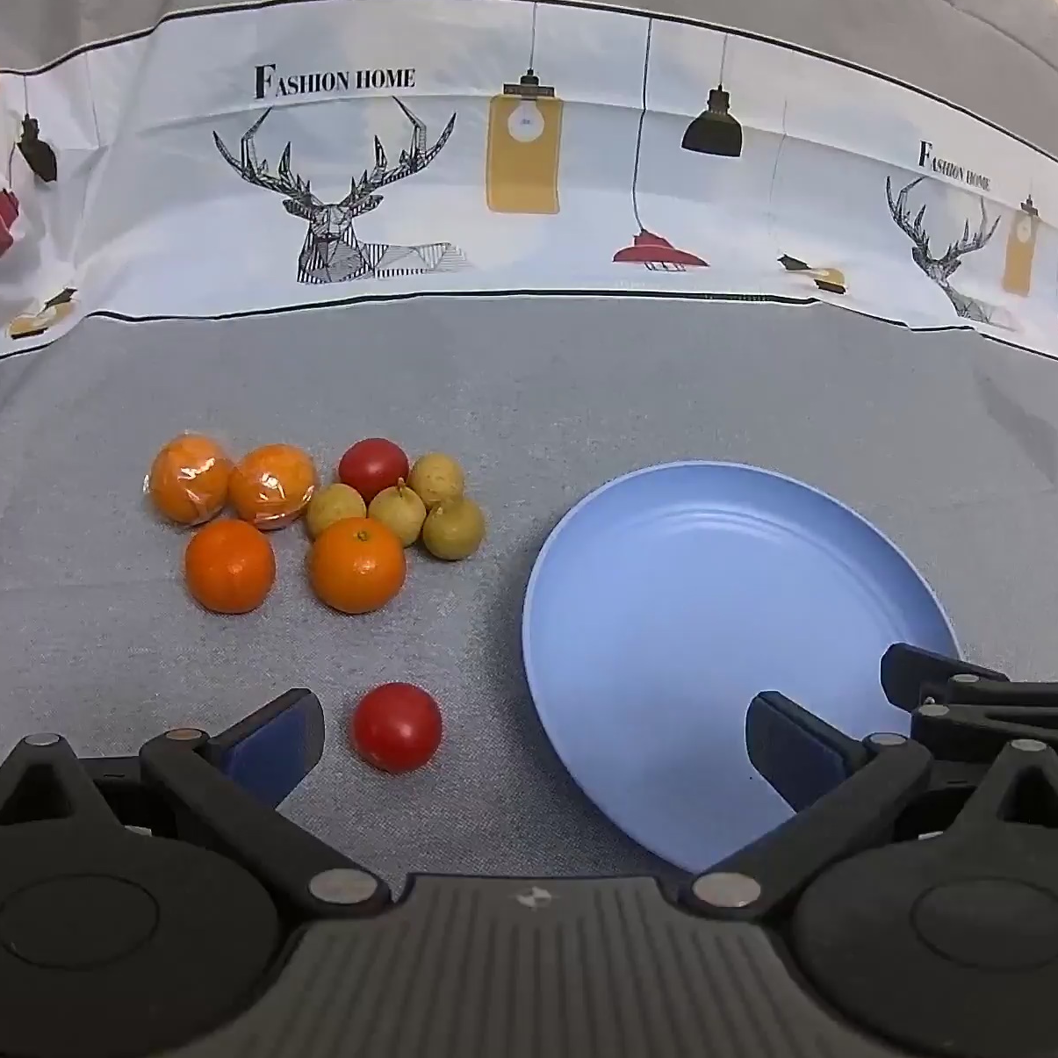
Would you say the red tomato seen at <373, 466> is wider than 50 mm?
no

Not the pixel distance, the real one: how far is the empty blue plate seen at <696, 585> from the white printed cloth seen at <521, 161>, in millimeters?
388 mm

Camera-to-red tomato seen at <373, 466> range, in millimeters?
286 mm

